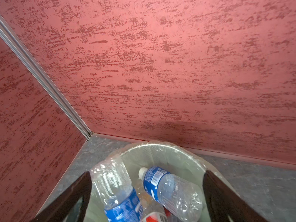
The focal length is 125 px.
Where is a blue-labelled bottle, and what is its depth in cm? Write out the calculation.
Pixel: (161, 184)
Opposite edges: (161, 204), (182, 178)
Apparent span = √((182 − 161)² + (204 − 178)²) = 33 px
True span ≈ 6.9 cm
Distance from the camera = focal length × true span / apparent span = 125 × 6.9 / 33 = 26.1 cm
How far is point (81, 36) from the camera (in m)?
0.369
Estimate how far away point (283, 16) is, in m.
0.220
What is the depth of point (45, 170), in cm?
59.6
